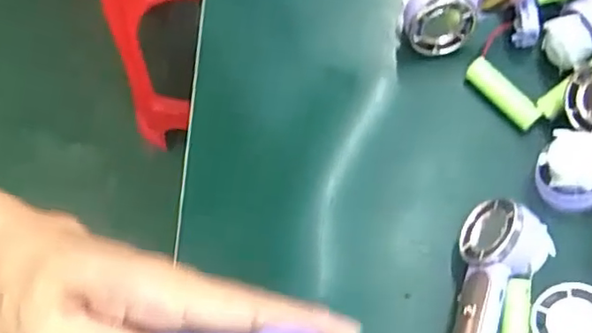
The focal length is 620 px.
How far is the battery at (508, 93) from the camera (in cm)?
36.5
